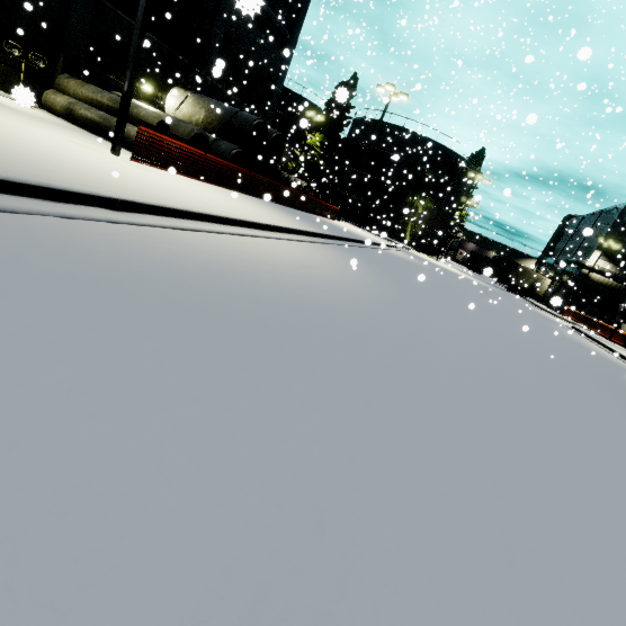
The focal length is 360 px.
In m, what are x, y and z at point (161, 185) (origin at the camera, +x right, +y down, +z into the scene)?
(-3.49, -2.93, 8.43)

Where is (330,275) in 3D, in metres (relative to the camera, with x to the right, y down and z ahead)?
(0.39, -0.83, 8.07)

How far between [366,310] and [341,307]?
0.72 meters

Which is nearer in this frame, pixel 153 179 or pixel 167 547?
pixel 167 547

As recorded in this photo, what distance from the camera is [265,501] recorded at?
5.76ft

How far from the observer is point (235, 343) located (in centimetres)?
322

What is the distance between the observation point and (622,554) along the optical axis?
101 inches

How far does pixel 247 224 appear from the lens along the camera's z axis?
8.87 m

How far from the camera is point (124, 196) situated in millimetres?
5570

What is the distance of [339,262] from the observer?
10468 mm

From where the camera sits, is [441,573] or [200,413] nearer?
[441,573]

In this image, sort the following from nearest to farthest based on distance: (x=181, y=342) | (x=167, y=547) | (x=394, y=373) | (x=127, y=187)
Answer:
(x=167, y=547) → (x=181, y=342) → (x=394, y=373) → (x=127, y=187)

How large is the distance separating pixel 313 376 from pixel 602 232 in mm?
59253

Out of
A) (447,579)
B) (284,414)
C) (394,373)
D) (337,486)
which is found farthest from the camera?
(394,373)

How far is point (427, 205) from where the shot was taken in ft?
150

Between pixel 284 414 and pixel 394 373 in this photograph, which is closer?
pixel 284 414

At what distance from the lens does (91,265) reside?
11.6ft

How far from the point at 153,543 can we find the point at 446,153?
1955 inches

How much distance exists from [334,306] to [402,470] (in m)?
3.50

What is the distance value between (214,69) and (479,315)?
10.3 meters

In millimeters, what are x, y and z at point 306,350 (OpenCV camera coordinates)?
(-63, 391, 3667)

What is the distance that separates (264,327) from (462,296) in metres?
14.3

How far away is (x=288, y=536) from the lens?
1.64 m
